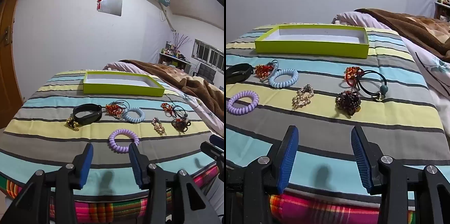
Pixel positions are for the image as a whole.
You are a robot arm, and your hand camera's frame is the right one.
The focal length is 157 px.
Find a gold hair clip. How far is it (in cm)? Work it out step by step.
Position in the image: (303, 96)
Edge pixels: (291, 103), (313, 90)
Apparent span = sqrt((313 - 291)**2 + (103 - 90)**2) = 26 px
Physical span ~ 3.9 cm
Depth = focal length * physical span / apparent span = 157 * 3.9 / 26 = 23.5 cm
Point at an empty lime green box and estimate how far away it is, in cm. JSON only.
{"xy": [312, 42], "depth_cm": 33.1}
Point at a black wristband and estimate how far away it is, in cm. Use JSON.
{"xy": [237, 73], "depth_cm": 26.9}
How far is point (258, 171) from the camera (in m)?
0.07
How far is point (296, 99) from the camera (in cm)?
23.2
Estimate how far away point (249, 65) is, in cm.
29.4
